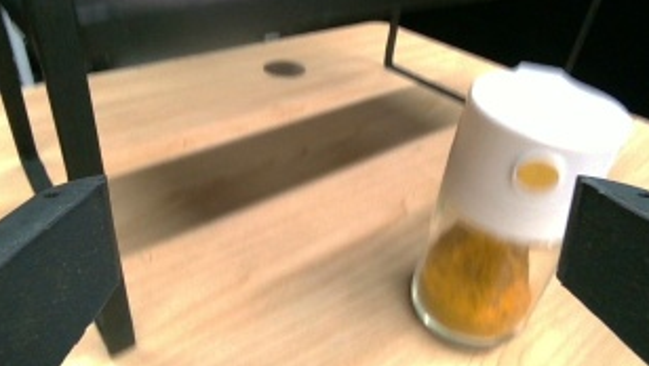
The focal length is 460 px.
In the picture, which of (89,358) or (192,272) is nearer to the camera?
(89,358)

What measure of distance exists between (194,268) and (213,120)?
0.595ft

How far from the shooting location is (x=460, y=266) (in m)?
0.215

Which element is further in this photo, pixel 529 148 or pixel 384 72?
pixel 384 72

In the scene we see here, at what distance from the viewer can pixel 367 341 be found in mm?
235

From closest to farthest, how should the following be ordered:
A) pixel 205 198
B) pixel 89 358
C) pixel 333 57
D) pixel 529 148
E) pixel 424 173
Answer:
pixel 529 148
pixel 89 358
pixel 205 198
pixel 424 173
pixel 333 57

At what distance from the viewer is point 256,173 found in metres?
0.345

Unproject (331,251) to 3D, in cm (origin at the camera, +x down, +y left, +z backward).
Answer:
(4.2, -0.4, -28.5)

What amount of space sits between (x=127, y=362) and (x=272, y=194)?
0.148m

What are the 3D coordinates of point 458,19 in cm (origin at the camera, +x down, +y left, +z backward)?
(-41.9, -34.1, -118.4)

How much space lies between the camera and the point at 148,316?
0.230 metres

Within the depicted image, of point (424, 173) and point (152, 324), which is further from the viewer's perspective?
point (424, 173)

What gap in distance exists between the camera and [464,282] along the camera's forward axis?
0.717ft

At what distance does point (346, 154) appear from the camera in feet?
1.245

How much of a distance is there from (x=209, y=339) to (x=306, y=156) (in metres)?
0.182

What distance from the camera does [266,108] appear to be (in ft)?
1.433

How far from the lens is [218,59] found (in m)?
0.531

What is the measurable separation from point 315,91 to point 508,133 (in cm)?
33.3

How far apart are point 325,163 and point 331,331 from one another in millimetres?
158

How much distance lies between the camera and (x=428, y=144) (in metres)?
0.409

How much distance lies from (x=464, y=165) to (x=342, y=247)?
11.8 centimetres

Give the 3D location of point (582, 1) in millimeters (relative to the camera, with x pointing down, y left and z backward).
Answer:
(-381, -535, -975)

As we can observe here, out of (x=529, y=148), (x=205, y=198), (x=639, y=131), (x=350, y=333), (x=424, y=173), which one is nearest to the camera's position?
(x=529, y=148)
